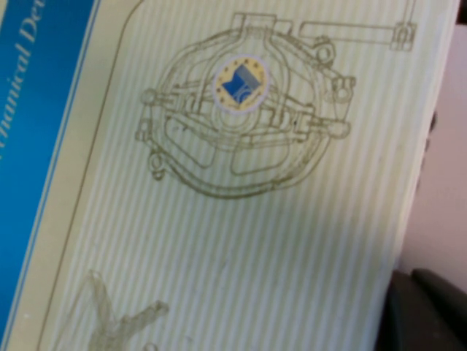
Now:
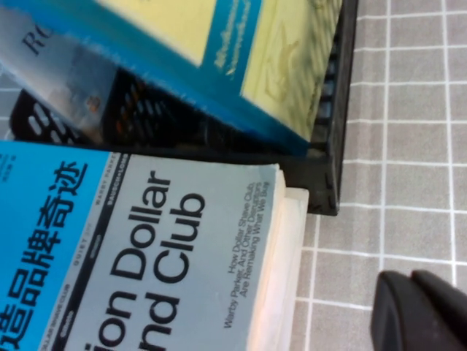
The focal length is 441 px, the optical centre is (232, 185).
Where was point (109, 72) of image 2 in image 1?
out of view
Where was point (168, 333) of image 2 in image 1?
out of view
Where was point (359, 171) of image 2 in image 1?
out of view
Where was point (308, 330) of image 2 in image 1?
out of view
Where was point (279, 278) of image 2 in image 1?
out of view
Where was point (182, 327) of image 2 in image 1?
out of view
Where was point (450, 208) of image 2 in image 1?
out of view
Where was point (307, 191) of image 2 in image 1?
out of view
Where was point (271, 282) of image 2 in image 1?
out of view
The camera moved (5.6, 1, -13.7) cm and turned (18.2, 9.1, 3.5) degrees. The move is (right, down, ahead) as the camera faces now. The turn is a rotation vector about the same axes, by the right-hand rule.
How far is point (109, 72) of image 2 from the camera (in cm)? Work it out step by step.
Same point in image 1: out of view, so can't triangulate
Estimated depth ≈ 40.9 cm
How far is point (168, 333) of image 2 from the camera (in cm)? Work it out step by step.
Same point in image 1: out of view, so can't triangulate
Estimated depth ≈ 25.1 cm
